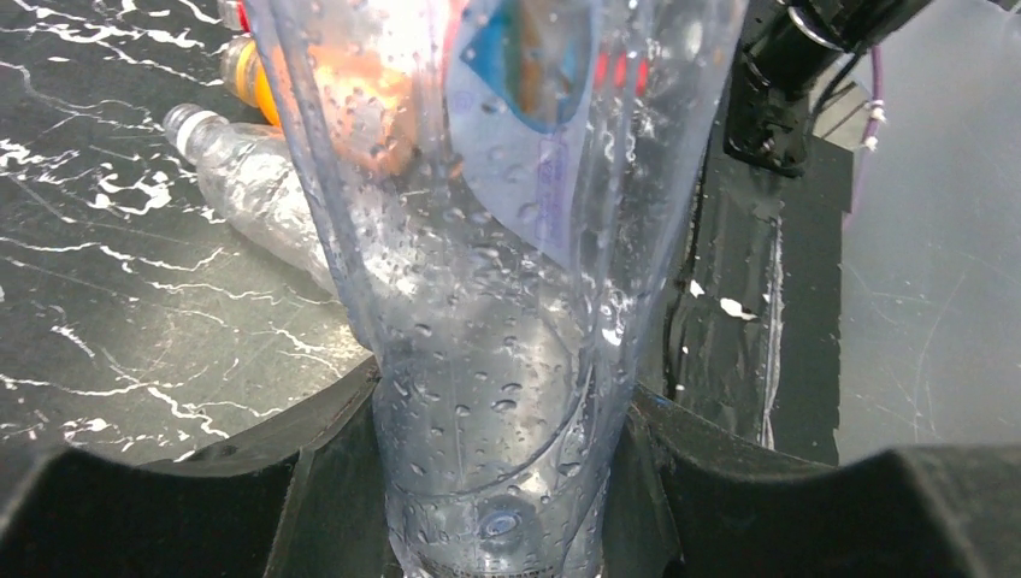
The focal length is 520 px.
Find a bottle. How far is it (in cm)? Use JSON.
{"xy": [238, 155], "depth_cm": 28.6}
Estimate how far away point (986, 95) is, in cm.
50.6
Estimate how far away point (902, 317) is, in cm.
39.5
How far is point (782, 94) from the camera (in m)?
0.426
